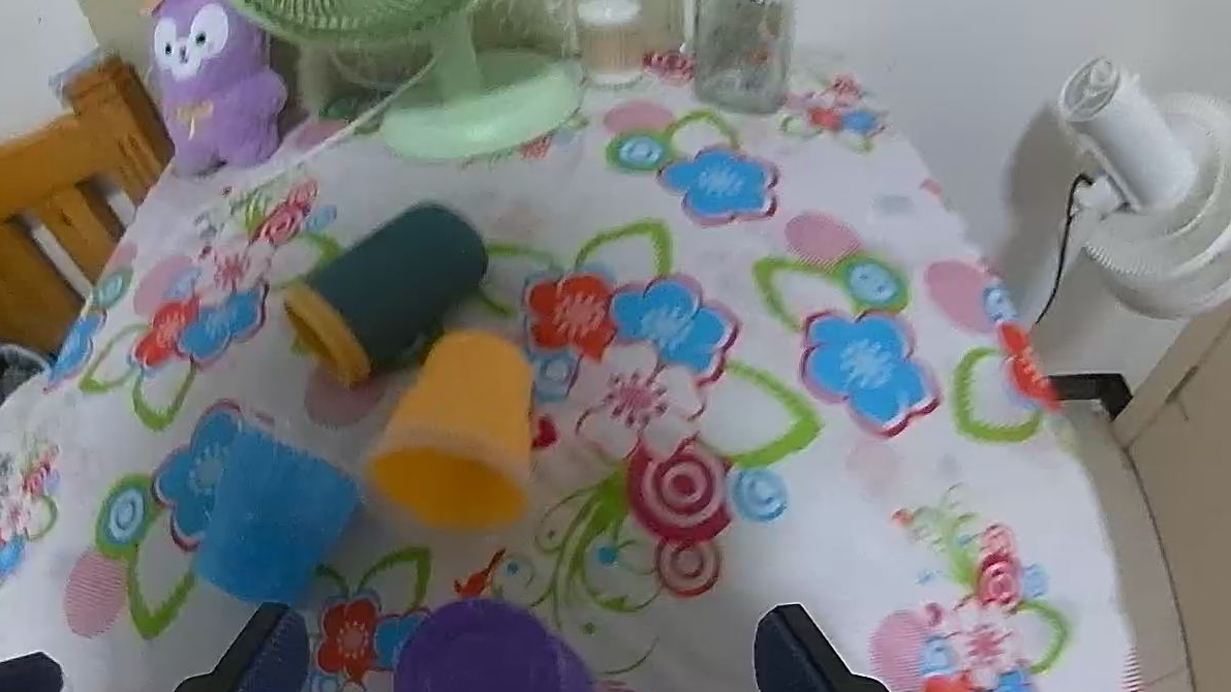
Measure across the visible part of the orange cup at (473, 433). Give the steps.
Physical span ~ 9.0 cm
Edges: (425, 522), (519, 350)
Span in the image = sqrt((519 - 425)**2 + (522 - 350)**2) = 196 px
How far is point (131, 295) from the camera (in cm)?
44.8
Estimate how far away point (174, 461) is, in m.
0.347
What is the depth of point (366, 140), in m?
0.503
